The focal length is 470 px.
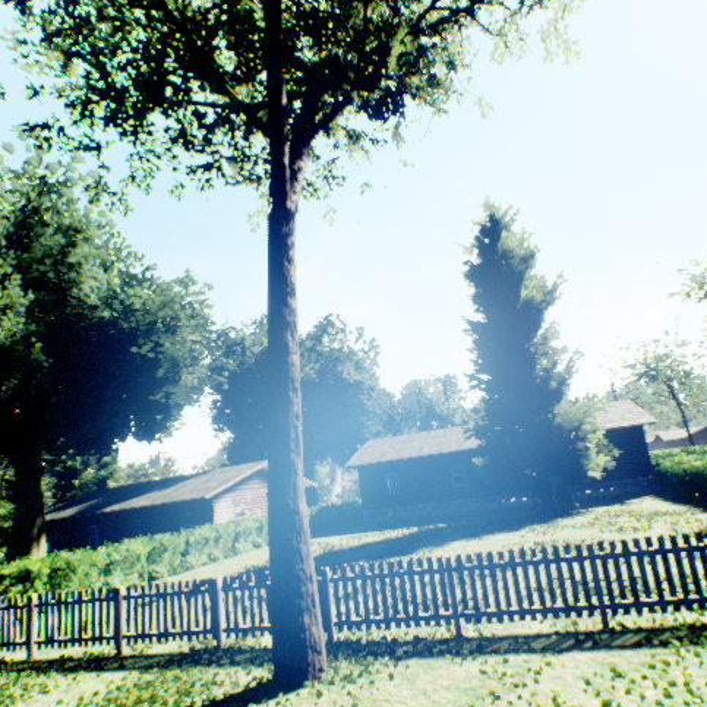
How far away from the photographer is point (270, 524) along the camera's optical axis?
7.79 m

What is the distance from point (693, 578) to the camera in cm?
701

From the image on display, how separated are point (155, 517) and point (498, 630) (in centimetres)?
3194

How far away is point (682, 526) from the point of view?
49.4ft

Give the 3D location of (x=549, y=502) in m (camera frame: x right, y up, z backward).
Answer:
(11.99, -9.16, -26.89)

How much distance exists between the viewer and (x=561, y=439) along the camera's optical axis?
86.1ft

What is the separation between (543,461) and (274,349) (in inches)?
928

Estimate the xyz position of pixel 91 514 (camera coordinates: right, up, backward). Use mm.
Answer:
(-19190, -12128, -35995)

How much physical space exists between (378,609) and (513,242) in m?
28.2

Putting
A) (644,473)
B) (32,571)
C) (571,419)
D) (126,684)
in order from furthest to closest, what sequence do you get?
(644,473)
(571,419)
(32,571)
(126,684)

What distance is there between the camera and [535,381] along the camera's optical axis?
1029 inches

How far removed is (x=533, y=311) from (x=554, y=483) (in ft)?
36.2

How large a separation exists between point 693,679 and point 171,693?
753 cm

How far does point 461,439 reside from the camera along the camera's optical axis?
3406 cm

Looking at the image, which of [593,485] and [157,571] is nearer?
[157,571]

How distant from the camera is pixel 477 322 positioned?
3109 centimetres

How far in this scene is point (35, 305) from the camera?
27.1 m

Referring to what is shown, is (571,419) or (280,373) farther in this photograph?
(571,419)

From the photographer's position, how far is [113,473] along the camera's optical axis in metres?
57.7

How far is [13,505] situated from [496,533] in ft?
151

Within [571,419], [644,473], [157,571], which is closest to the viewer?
[157,571]

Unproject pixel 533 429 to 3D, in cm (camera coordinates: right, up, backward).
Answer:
(1132, -485, -2804)
